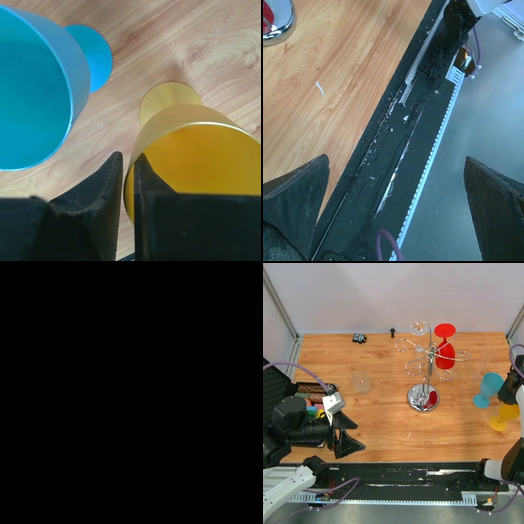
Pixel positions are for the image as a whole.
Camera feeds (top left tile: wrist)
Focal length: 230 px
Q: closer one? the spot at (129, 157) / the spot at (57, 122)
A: the spot at (57, 122)
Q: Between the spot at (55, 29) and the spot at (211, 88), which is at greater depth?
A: the spot at (211, 88)
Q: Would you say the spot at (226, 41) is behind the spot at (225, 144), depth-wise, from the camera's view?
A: yes
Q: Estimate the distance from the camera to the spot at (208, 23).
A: 0.241 metres
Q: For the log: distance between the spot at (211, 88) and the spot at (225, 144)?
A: 0.117 metres
